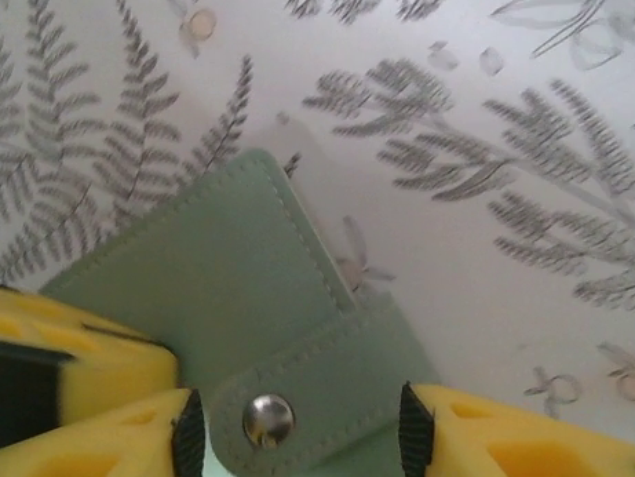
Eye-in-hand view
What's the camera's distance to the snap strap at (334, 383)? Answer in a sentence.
The distance between the camera and the snap strap at (334, 383) comes out to 10.6 centimeters.
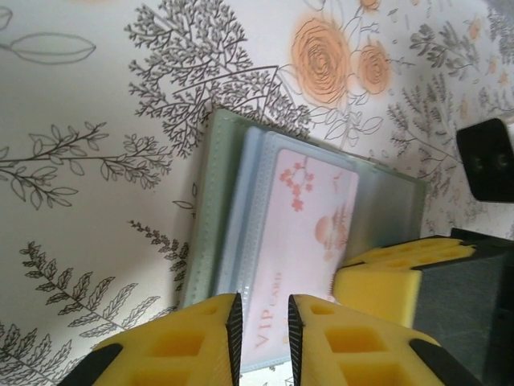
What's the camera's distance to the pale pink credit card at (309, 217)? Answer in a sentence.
The distance between the camera and the pale pink credit card at (309, 217) comes out to 13.8 centimeters.
